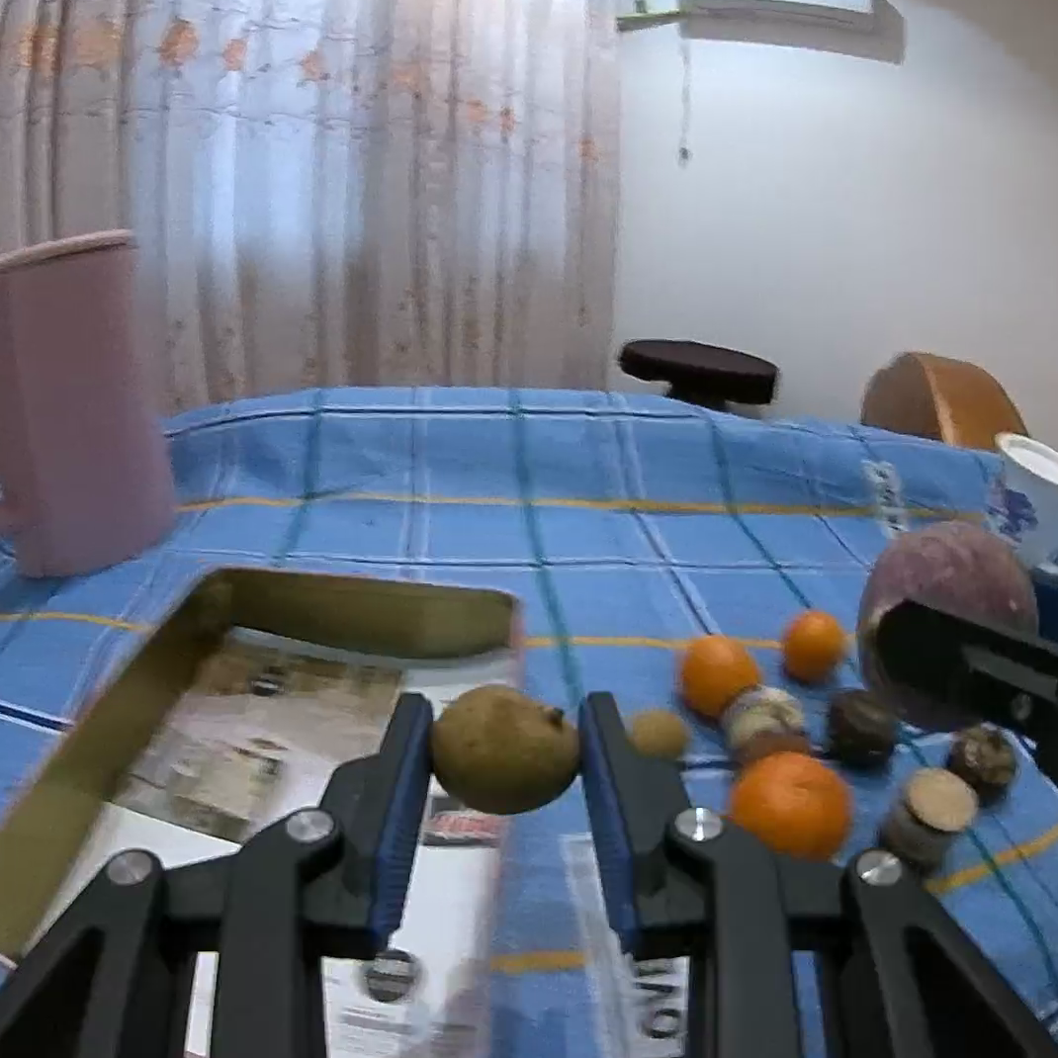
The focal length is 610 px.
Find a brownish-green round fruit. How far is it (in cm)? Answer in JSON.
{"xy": [502, 749], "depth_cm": 10.5}
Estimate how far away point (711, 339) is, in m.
2.40
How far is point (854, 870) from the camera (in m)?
0.06
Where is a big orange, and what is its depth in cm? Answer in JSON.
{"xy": [788, 799], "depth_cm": 17.0}
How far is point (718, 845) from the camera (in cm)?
7.2
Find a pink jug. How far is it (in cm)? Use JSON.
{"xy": [79, 451], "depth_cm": 30.3}
